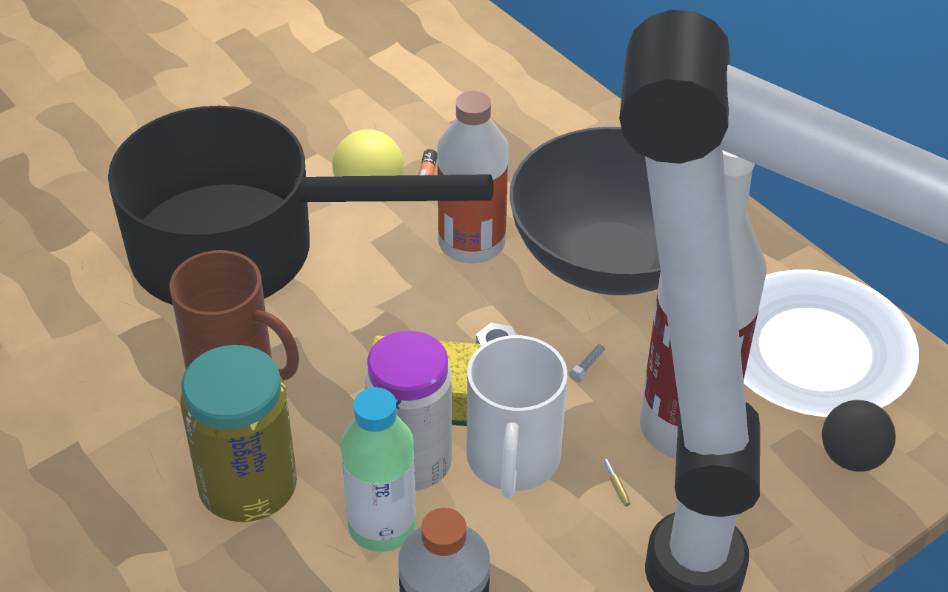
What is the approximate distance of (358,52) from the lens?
1571 mm

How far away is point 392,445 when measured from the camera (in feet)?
3.48

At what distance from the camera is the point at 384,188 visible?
4.152 feet

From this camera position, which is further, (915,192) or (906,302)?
(906,302)

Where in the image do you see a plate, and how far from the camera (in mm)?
(828, 343), 1283 mm

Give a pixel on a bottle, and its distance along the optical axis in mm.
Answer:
[444,556], 1000 mm

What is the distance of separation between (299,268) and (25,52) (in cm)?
44.9

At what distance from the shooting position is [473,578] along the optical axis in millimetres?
1011

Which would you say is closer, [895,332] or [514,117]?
[895,332]

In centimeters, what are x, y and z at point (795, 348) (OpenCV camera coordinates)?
(27.5, 4.5, 127.9)

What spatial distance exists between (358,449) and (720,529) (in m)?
0.26

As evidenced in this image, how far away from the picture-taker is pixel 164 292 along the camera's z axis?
130.6 centimetres

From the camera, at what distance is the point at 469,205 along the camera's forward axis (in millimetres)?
1302

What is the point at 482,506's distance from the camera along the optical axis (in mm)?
1166

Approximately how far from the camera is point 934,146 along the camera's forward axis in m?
1.51

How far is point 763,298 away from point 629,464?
218mm

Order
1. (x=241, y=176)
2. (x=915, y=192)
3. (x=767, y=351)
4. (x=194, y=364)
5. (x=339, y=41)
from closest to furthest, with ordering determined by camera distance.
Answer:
(x=915, y=192), (x=194, y=364), (x=767, y=351), (x=241, y=176), (x=339, y=41)

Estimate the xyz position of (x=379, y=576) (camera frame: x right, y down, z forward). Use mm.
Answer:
(-71, 211, 1121)

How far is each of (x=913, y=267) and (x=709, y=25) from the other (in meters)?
0.90
